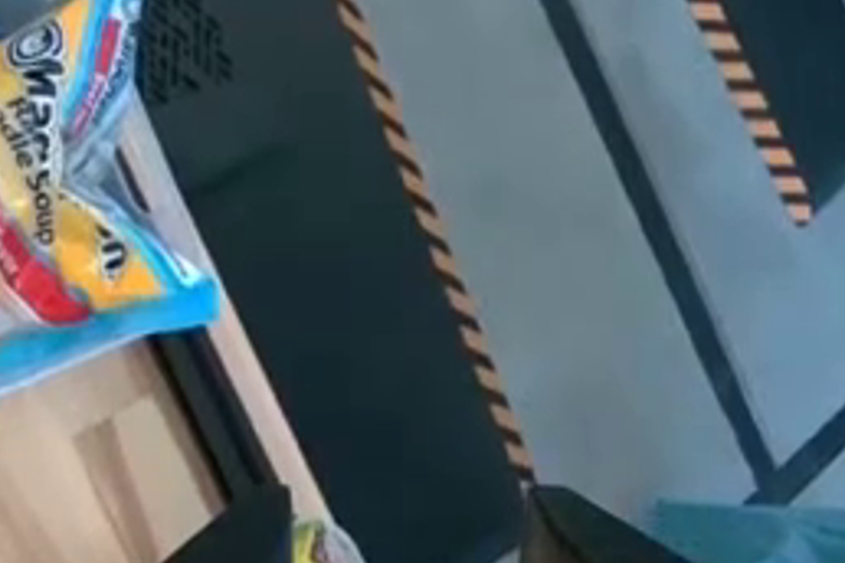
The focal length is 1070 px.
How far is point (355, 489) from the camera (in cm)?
140.0
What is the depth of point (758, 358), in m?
1.906
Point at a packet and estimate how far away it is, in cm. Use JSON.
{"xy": [54, 276], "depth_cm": 36.4}
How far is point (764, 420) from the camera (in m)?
1.888
